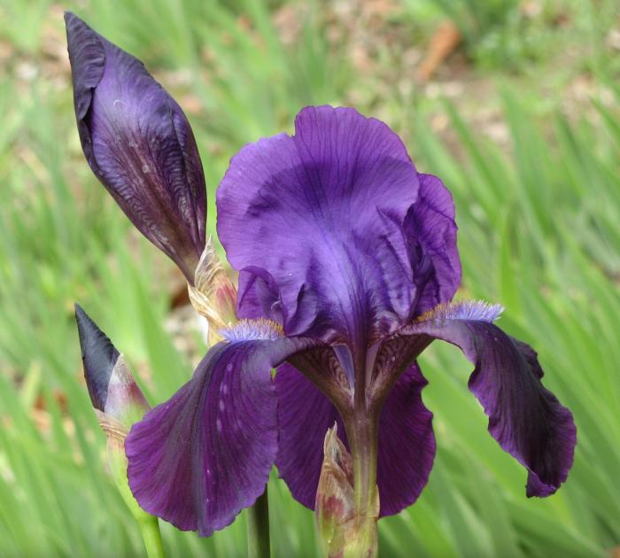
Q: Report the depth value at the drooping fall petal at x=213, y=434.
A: roughly 35.8 cm
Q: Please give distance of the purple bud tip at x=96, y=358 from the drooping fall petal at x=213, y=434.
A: roughly 6.1 cm
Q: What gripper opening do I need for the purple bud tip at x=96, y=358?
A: roughly 1.0 cm
